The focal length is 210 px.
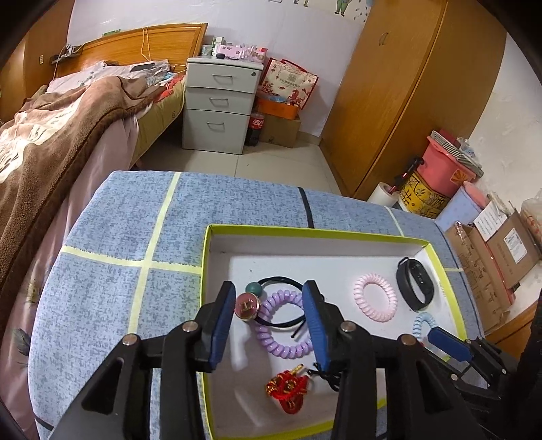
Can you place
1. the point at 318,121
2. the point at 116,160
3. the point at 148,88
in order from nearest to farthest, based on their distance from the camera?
the point at 116,160
the point at 148,88
the point at 318,121

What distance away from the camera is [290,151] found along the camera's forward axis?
55.61 inches

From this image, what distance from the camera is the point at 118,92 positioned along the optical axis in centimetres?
43.4

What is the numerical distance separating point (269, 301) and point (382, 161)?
993mm

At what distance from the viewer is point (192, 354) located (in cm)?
6.4

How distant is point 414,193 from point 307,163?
2.462 ft

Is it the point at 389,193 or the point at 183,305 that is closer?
the point at 183,305

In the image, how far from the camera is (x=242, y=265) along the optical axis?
17.2 centimetres

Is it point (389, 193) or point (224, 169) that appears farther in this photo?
point (224, 169)

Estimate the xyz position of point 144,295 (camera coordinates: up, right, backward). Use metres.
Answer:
(-0.047, -0.093, -0.132)

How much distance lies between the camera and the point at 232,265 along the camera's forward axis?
0.17m

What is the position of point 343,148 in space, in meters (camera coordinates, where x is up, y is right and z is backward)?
(0.537, 0.481, -1.182)

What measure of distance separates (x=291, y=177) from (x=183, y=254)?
111.6 cm

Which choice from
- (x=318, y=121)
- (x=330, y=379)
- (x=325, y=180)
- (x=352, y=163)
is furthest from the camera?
(x=318, y=121)

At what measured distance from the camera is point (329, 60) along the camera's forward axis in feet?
3.49

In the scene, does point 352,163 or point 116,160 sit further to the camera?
point 352,163

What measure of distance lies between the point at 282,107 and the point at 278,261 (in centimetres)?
132.1

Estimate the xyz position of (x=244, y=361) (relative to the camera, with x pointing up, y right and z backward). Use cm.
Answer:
(-8.8, -1.6, -12.3)

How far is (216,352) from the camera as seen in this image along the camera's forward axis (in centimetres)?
6.8

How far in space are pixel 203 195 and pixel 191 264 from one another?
3.28 inches

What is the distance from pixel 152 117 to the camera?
662 mm

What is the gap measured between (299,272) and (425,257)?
0.19m

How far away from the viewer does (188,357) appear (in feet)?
0.20
